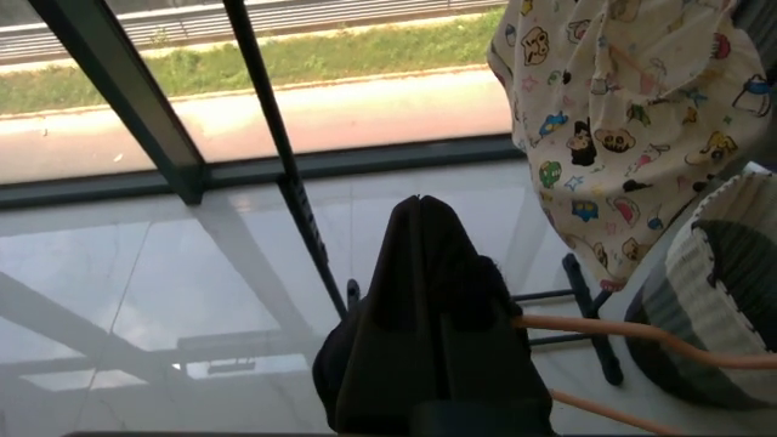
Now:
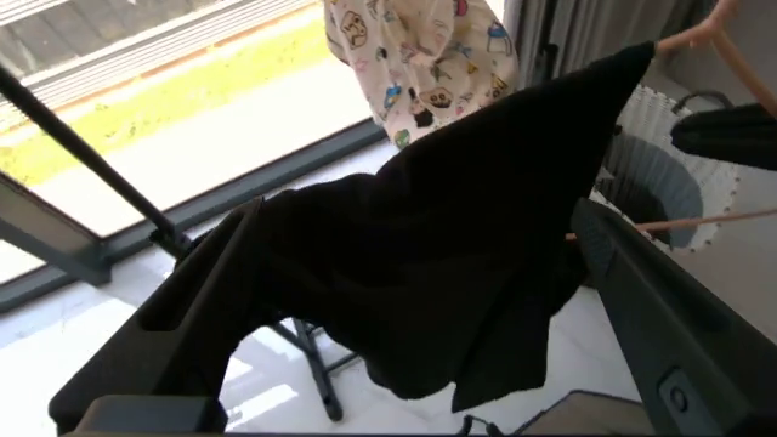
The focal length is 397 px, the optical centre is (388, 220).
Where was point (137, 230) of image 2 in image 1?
[239, 166]
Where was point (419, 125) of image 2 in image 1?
[574, 162]
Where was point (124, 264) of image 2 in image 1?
[215, 193]
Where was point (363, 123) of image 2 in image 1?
[483, 138]
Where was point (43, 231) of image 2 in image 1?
[166, 139]
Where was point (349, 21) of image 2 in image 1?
[533, 36]
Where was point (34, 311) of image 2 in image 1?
[130, 206]
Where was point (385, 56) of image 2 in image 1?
[566, 81]
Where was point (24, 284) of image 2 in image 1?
[130, 180]
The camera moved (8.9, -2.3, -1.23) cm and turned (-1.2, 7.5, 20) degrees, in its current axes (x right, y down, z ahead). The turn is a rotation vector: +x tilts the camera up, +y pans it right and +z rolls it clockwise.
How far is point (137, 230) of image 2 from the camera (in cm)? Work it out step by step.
Match in image 1: (239, 166)
Lens distortion: small
Corrected for the turn = (239, 166) rotated by (1.2, -7.5, -20) degrees = (165, 221)
Parallax in x = 165 - 137 = 28 px
Pixels from centre = 165 - 388 = -223 px
Depth = (focal length · move right - pixels from centre · move ahead) / parallax = (397 · 8.9 - (-223) · (-1.23)) / 28 = (3533.3 - 274.29) / 28 = 3259.01 / 28 = 116.4 cm
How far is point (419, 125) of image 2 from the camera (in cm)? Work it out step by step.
Match in image 1: (574, 162)
Lens distortion: small
Corrected for the turn = (574, 162) rotated by (1.2, -7.5, -20) degrees = (485, 108)
Parallax in x = 485 - 419 = 66 px
Pixels from centre = 485 - 388 = 97 px
Depth = (focal length · move right - pixels from centre · move ahead) / parallax = (397 · 8.9 - 97 · (-1.23)) / 66 = (3533.3 - (-119.31)) / 66 = 3652.61 / 66 = 55.3 cm
